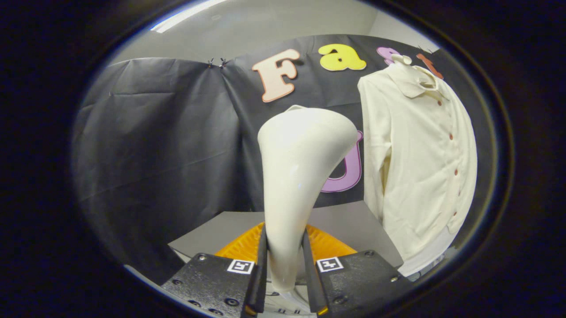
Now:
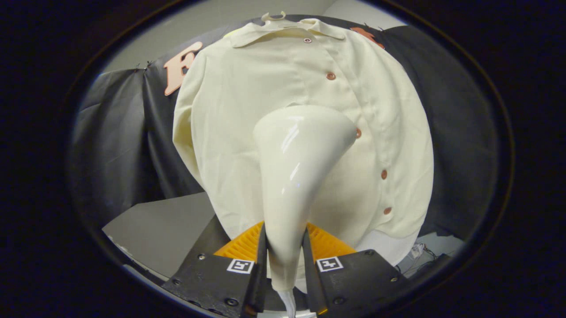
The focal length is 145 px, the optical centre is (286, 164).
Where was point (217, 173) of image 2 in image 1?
[404, 195]
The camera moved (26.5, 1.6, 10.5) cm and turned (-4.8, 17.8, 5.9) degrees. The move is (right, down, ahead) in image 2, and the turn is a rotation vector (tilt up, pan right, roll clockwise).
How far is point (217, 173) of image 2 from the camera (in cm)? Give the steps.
Same point in image 1: (404, 195)
Lens distortion: too large to triangulate
Estimated depth ≈ 18.3 cm
